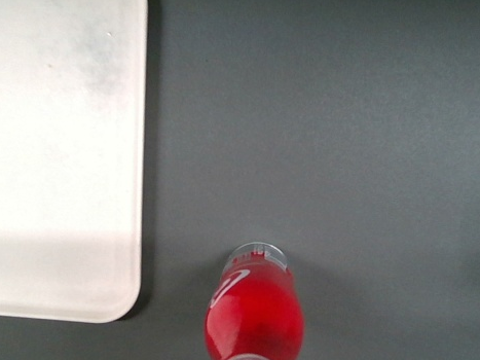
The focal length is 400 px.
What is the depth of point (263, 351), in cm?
15.3
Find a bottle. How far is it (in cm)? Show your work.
Location: (255, 323)
Edge pixels: (208, 349), (299, 349)
Span in the image = 299 - 208 = 91 px
True span ≈ 4.2 cm
Depth = focal length · true span / span in the image = 400 · 4.2 / 91 = 18.5 cm
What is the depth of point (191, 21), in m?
0.28
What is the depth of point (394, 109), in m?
0.29
